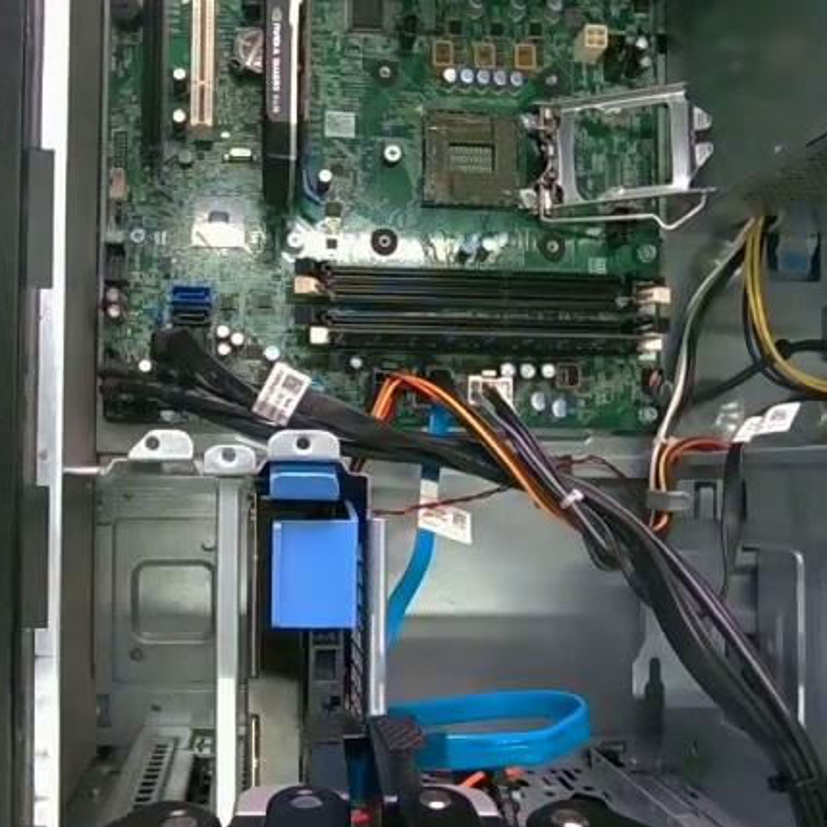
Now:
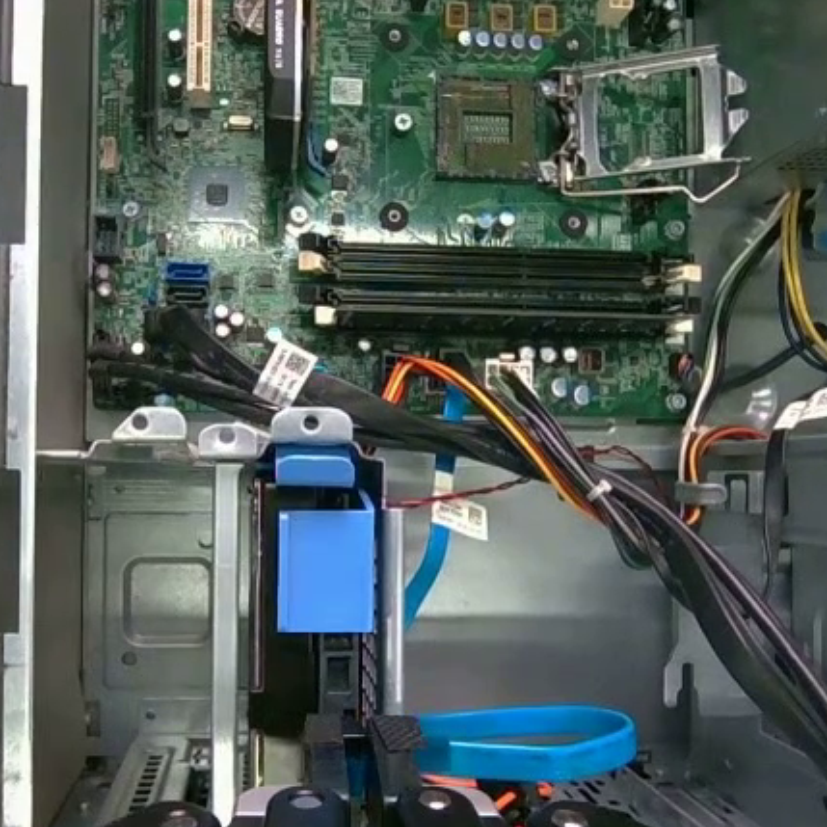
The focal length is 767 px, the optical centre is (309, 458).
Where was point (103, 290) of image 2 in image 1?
[112, 311]
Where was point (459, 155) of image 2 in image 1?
[445, 184]
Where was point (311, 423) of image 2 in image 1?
[303, 443]
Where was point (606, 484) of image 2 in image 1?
[578, 493]
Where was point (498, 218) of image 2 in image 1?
[481, 243]
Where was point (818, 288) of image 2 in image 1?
[782, 307]
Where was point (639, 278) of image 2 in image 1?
[613, 299]
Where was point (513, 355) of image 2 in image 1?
[495, 372]
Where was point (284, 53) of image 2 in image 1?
[281, 98]
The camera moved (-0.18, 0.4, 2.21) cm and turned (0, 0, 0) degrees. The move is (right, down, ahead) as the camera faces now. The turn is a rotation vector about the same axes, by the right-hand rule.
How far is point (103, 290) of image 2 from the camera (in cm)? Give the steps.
Same point in image 1: (112, 311)
Lens distortion: small
With the camera's turn undone = (112, 311) rotated by (0, 0, 0) degrees = (112, 311)
Disparity in y = 311 - 290 = 21 px
Pixels from centre = 311 - 458 = -147 px
Depth = (focal length * move down - pixels from centre * move ahead) / disparity = (767 * 0.4 - (-147) * 2.21) / 21 = (306.8 - (-324.87)) / 21 = 631.67 / 21 = 30.1 cm
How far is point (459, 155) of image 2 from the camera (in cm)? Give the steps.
Same point in image 1: (445, 184)
Lens distortion: small
With the camera's turn undone = (445, 184) rotated by (0, 0, 0) degrees = (445, 184)
Disparity in y = 184 - 155 = 29 px
Pixels from centre = 184 - 458 = -274 px
Depth = (focal length * move down - pixels from centre * move ahead) / disparity = (767 * 0.4 - (-274) * 2.21) / 29 = (306.8 - (-605.54)) / 29 = 912.34 / 29 = 31.5 cm
